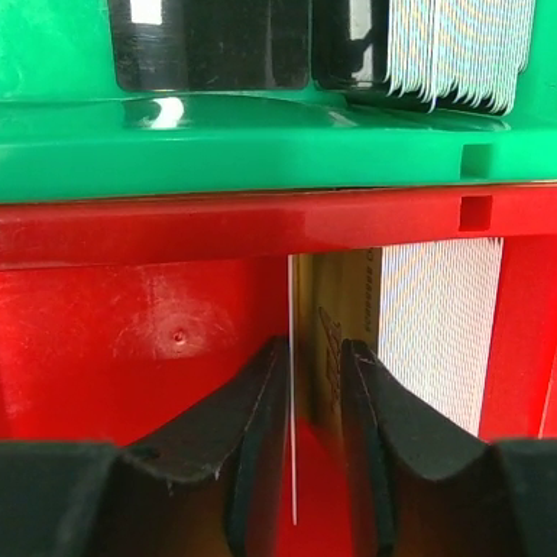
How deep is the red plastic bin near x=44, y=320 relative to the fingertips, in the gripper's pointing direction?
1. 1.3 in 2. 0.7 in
2
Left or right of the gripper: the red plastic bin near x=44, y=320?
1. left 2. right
1
